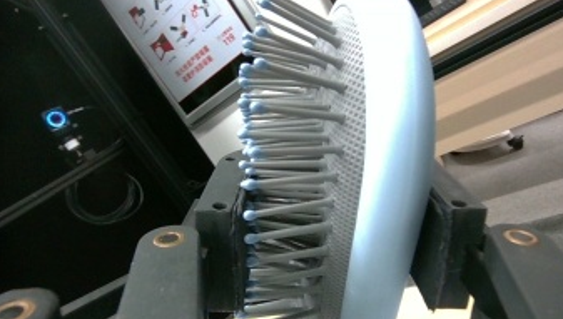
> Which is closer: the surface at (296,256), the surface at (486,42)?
The surface at (296,256)
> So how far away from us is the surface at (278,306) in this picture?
8.8cm
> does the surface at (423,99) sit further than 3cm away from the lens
Yes
